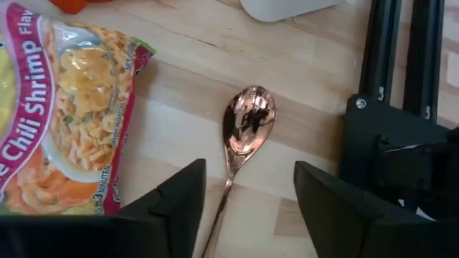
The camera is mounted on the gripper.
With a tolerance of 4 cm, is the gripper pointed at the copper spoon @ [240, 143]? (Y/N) Y
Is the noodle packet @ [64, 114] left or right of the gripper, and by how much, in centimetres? Approximately 10.7 cm left.
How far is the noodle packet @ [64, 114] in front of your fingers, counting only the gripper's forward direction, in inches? 1.3 in forward.
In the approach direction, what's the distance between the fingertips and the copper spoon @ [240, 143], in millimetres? 73 mm more.
